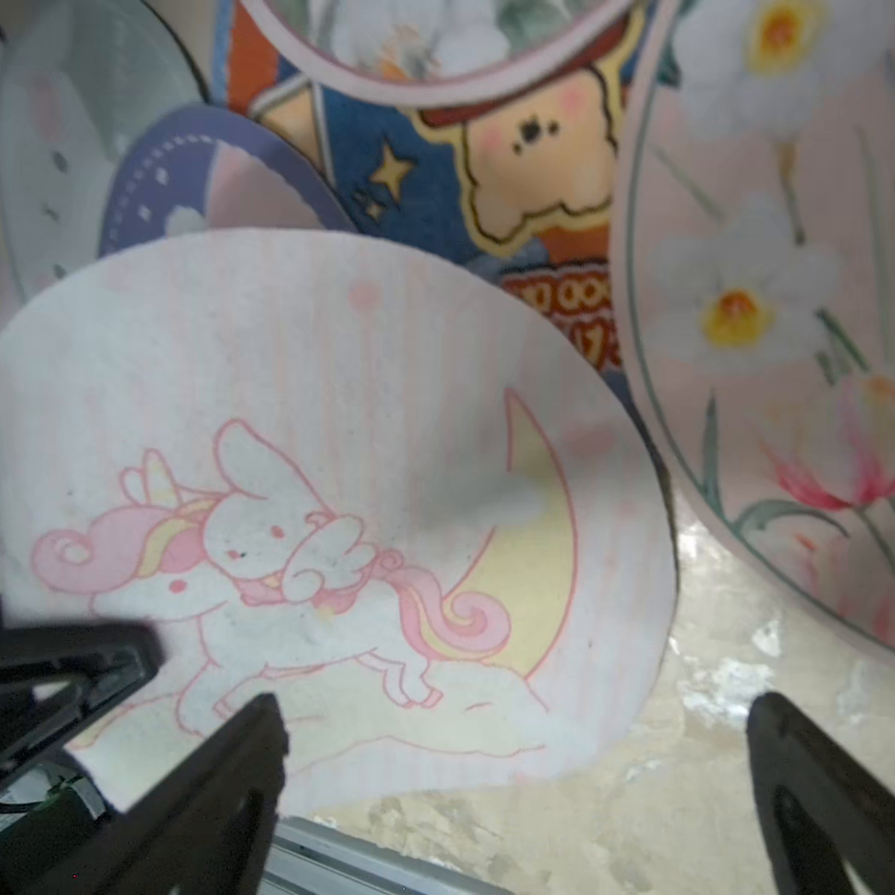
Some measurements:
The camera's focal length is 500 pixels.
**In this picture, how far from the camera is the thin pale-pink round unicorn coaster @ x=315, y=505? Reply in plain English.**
About 5.1 inches.

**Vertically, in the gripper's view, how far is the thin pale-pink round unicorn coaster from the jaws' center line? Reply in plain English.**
Roughly 0.7 inches up.

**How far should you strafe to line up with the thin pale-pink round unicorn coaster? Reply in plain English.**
About 2.1 inches left, I think.

